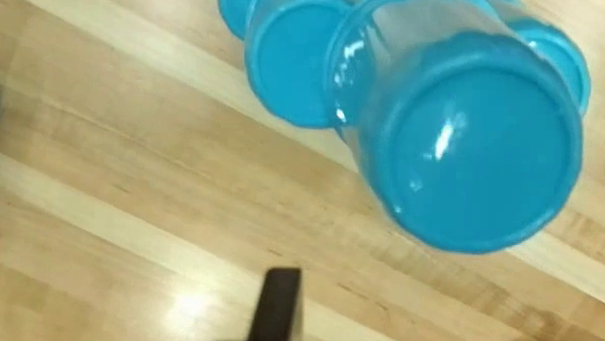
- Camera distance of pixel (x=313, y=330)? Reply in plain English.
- Pixel (x=313, y=330) is at a depth of 22 in.
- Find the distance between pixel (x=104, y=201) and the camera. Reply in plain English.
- From where the picture was taken, pixel (x=104, y=201) is about 22 in away.
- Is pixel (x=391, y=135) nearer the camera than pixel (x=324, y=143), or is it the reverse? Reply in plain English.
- In the depth comparison of pixel (x=391, y=135) and pixel (x=324, y=143), the closer one is pixel (x=391, y=135).
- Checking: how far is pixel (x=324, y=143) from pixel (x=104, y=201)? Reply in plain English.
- A string stretched from pixel (x=324, y=143) to pixel (x=104, y=201) would measure 6 in.
